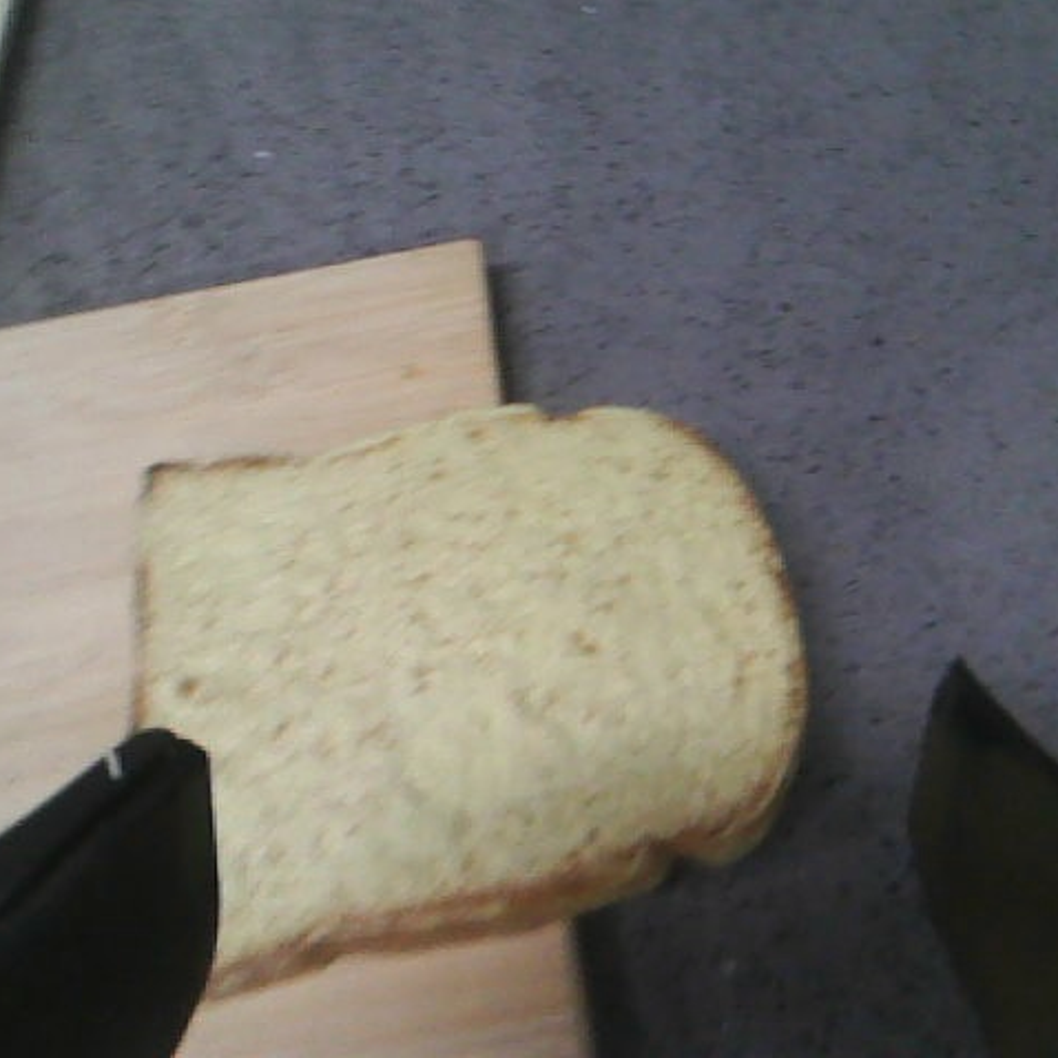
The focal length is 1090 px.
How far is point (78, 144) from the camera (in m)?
0.378
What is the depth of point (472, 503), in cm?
25.4
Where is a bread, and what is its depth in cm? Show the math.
Pixel: (481, 654)
Endpoints: (412, 429), (524, 926)
Size in pixels = sqrt((524 - 412)**2 + (926 - 429)**2) = 509 px
Actual size ~ 11.5 cm
Depth = focal length * actual size / size in pixels = 1090 * 11.5 / 509 = 24.6 cm
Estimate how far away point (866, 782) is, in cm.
24.6
